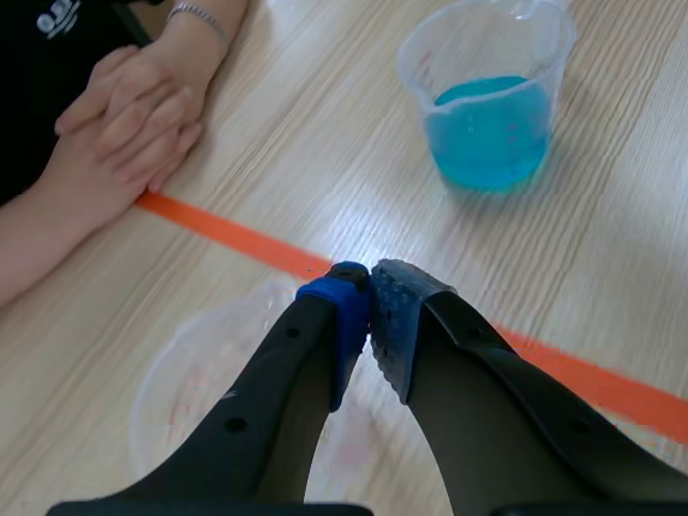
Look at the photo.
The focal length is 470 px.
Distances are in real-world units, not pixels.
Straight-line distance, the point at (311, 89) to the point at (435, 211): 19 centimetres.
Straight-line distance, the point at (299, 197) to the point at (590, 277): 20 centimetres.
Straight-line distance, the point at (386, 124) to the point at (58, 35): 37 centimetres.
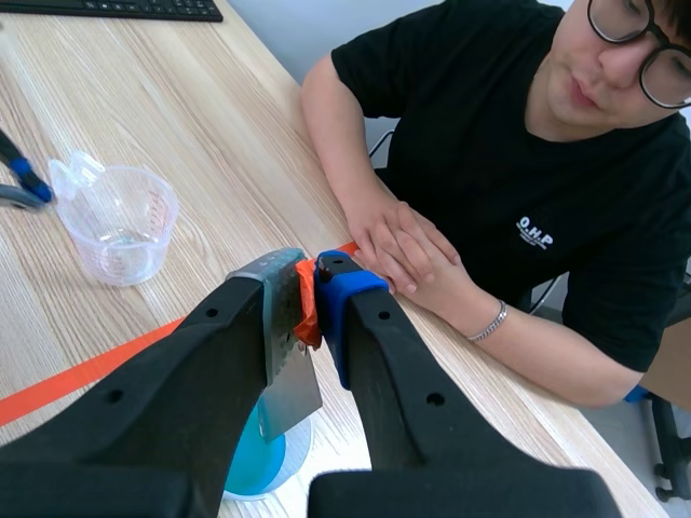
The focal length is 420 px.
Straight-line distance, the point at (642, 461) to the point at (45, 31): 215 centimetres.
Straight-line distance, the point at (209, 220) to the point at (114, 121): 18 centimetres.
Straight-line distance, the point at (499, 261) to the point at (664, 271): 21 centimetres.
